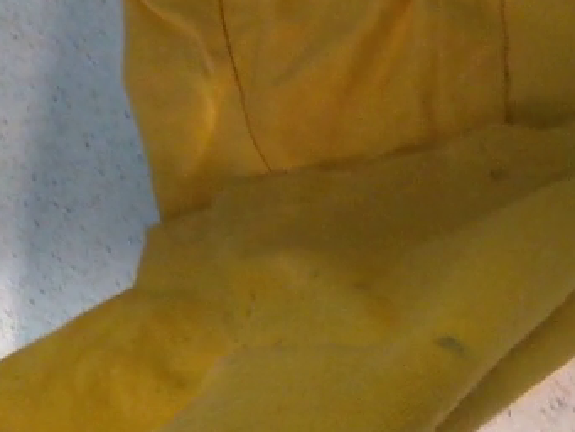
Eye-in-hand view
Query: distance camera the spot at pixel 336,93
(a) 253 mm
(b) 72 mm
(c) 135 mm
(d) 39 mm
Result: (a)
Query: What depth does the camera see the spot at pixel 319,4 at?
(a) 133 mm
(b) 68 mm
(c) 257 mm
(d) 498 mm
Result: (c)
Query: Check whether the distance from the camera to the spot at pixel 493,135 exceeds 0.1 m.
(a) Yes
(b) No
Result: (a)
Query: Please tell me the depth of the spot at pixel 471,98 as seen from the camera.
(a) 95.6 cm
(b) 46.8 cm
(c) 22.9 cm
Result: (c)
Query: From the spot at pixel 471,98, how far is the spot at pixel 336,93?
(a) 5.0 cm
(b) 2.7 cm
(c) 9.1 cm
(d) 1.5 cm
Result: (a)
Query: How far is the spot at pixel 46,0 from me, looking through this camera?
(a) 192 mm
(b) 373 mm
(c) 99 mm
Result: (b)
